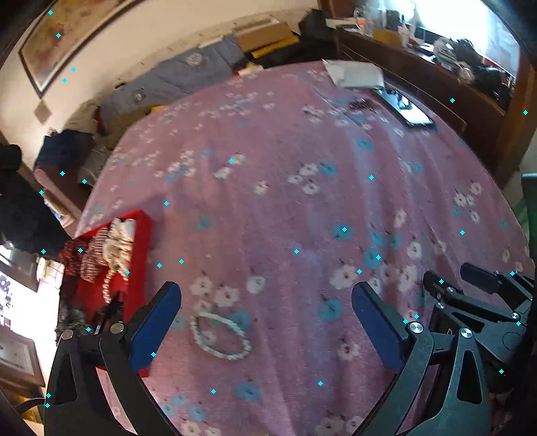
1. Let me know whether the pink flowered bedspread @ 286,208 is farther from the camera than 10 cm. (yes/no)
Yes
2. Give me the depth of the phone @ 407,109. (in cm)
30.8
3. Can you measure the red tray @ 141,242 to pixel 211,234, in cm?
10.9
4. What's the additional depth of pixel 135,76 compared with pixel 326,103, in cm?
88.8
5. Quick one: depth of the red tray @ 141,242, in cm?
25.4
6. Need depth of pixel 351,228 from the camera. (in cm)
21.7
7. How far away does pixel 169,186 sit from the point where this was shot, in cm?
33.0
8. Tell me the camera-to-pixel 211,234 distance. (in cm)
25.6
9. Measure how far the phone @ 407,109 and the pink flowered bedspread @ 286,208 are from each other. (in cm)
35.2
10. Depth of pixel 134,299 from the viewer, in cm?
20.5
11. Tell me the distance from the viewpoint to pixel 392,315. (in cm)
7.0
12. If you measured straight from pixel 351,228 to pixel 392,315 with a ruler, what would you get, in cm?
15.6
